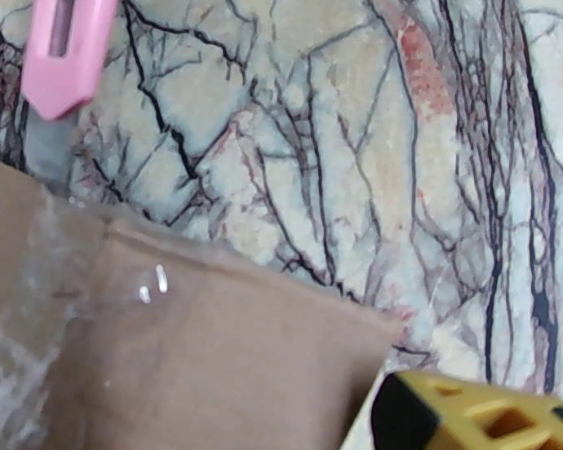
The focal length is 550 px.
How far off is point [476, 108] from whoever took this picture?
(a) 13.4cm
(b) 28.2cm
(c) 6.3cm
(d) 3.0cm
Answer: b
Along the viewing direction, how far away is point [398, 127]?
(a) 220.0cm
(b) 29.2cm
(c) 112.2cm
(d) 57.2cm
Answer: b
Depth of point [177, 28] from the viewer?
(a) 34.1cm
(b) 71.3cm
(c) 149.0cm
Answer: a
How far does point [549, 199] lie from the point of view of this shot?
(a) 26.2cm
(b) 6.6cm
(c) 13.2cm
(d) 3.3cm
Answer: a
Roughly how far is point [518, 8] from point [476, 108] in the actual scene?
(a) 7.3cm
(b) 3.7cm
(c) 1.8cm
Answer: a
